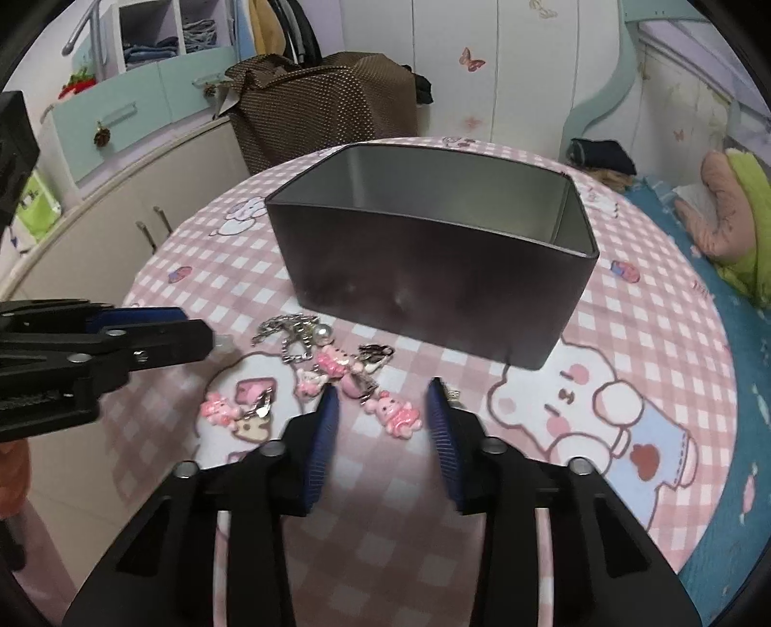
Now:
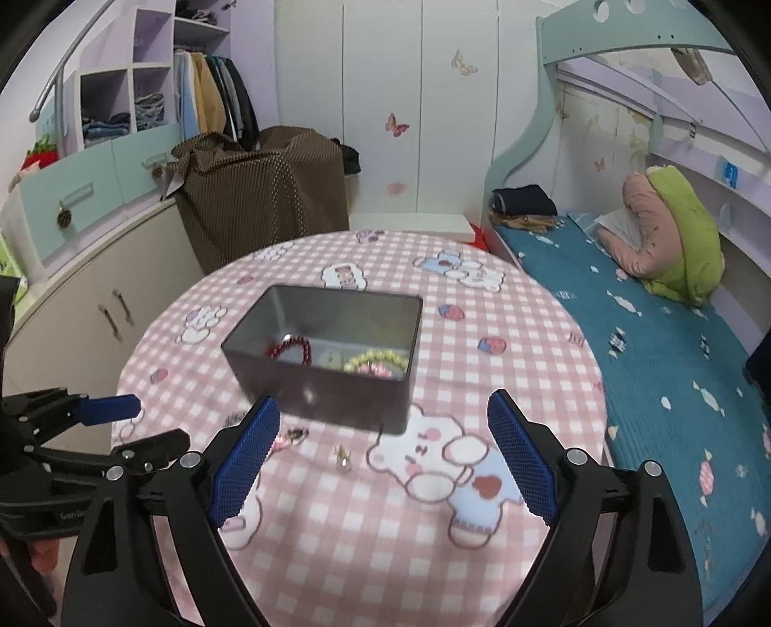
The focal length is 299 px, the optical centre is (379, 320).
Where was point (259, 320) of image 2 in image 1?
[329, 185]
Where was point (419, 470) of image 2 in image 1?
[565, 429]
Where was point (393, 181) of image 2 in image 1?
[466, 116]
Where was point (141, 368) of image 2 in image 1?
[161, 267]
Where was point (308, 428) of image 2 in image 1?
[392, 345]
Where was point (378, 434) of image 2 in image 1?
[505, 367]
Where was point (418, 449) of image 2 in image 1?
[562, 395]
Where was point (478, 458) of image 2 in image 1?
[633, 418]
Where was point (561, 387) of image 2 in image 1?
[699, 339]
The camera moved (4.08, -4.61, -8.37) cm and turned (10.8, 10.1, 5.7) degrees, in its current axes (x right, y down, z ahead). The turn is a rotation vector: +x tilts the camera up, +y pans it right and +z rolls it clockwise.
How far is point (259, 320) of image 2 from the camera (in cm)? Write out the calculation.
In image 1: (329, 185)
Lens distortion: too large to triangulate
Depth ≈ 25.8 cm
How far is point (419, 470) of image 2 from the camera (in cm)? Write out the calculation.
In image 1: (565, 429)
Lens distortion: too large to triangulate
Depth ≈ 19.5 cm
